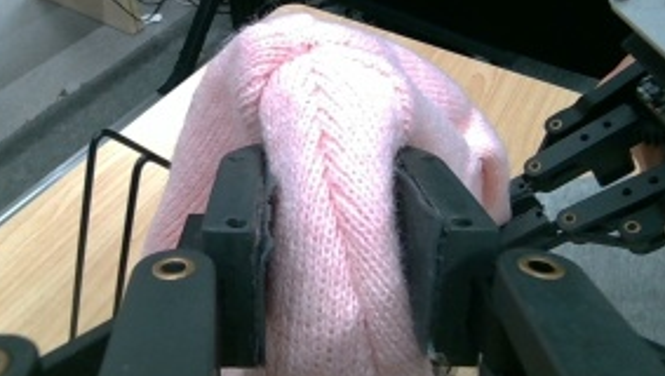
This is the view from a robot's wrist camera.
> For this image, determine the depth of the surface at (x=193, y=299).
About 63 mm from the camera.
> How far away from the viewer does the surface at (x=45, y=271) sit?
Approximately 357 mm.
> Estimate the real-world distance between the surface at (x=45, y=271) and the surface at (x=576, y=62).
1299 mm or so.
